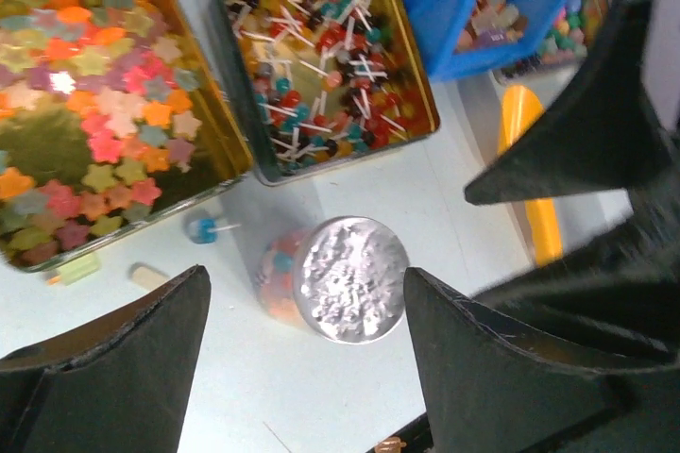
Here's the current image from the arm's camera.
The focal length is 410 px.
fingertips to the round silver lid at pixel [351, 260] under 200 millimetres? (yes/no)
Yes
Tell me whether the blue bin at pixel [432, 25] is left or right of the end effector.
right
In the approach direction, what's the distance between the fingertips and the blue bin at pixel [432, 25] (mm)?
288
